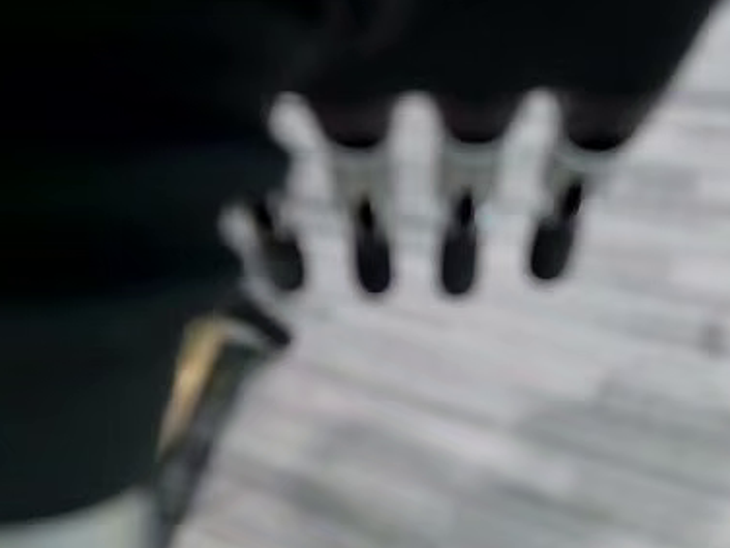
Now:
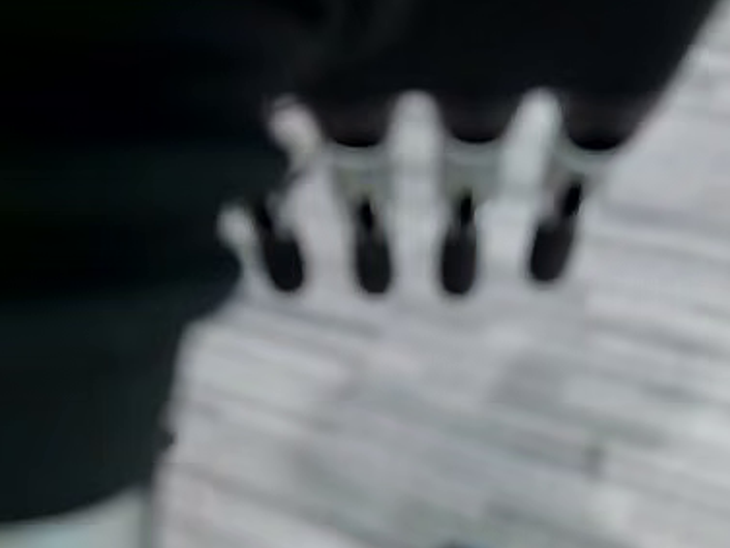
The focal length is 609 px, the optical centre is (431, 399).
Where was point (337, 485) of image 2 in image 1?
[449, 378]
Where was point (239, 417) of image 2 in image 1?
[348, 322]
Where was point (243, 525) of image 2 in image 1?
[358, 420]
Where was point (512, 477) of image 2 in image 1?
[627, 361]
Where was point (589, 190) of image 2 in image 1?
on the gripper
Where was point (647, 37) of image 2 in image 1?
on the gripper
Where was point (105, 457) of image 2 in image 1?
on the gripper
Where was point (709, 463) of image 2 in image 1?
out of view
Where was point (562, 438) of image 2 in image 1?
[677, 321]
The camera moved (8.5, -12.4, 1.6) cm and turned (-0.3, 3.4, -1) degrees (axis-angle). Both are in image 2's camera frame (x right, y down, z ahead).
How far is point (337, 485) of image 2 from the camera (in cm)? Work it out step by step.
Match in image 1: (449, 378)
Lens distortion: small
Corrected for the turn = (449, 378) rotated by (0.3, -3.4, 1) degrees = (413, 375)
Parallax in y = 375 − 485 = -110 px
Pixels from centre = 375 − 399 = -24 px
Depth = (focal length × move down − pixels from centre × move ahead) / parallax = (609 × (-12.4) − (-24) × 1.6) / (-110) = (-7551.6 − (-38.4)) / (-110) = -7513.2 / (-110) = 68.3 cm
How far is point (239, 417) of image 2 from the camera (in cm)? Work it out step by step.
Match in image 1: (348, 322)
Lens distortion: small
Corrected for the turn = (348, 322) rotated by (0.3, -3.4, 1) degrees = (312, 316)
Parallax in y = 316 − 417 = -101 px
Pixels from centre = 316 − 399 = -83 px
Depth = (focal length × move down − pixels from centre × move ahead) / parallax = (609 × (-12.4) − (-83) × 1.6) / (-101) = (-7551.6 − (-132.8)) / (-101) = -7418.8 / (-101) = 73.5 cm
